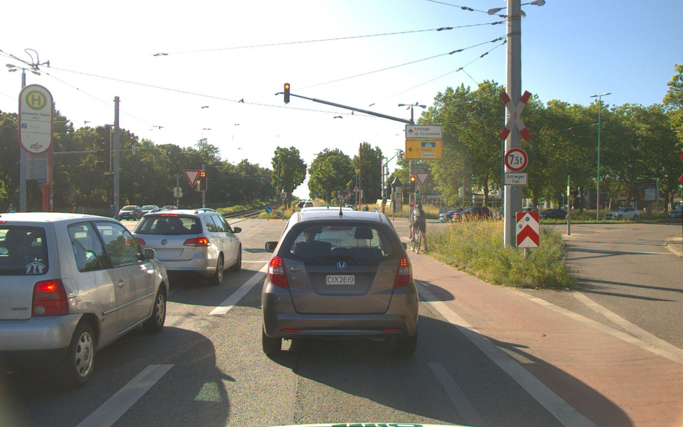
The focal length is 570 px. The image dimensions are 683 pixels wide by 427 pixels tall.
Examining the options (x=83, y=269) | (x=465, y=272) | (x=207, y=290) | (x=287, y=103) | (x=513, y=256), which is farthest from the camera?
(x=287, y=103)

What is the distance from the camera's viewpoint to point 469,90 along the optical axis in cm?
7979

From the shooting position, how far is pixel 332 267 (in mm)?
5724

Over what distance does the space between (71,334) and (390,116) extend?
25.9 m

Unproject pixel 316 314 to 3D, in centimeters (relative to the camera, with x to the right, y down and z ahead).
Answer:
(-31, 98, 571)

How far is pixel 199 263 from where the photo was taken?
10817 millimetres

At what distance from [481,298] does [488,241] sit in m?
6.13

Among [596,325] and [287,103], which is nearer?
[596,325]

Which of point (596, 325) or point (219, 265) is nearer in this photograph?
point (596, 325)

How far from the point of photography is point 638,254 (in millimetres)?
20943

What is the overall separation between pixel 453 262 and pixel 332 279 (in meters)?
11.3

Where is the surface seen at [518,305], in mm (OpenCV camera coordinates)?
(2851, 1517, 9578)

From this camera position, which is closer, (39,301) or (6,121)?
(39,301)

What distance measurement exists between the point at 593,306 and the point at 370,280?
5.51 m

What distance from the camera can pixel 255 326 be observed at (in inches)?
301

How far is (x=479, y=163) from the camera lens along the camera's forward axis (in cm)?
7440

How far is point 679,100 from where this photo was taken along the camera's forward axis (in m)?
48.9

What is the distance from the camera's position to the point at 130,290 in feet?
19.6

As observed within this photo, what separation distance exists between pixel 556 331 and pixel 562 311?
158cm

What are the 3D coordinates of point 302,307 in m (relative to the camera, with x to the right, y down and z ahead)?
(-0.44, 0.93, 5.78)

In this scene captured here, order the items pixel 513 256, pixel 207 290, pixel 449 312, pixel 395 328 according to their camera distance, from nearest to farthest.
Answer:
pixel 395 328 < pixel 449 312 < pixel 207 290 < pixel 513 256

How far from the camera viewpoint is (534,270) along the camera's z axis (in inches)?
487

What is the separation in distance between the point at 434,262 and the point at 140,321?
11.8 meters
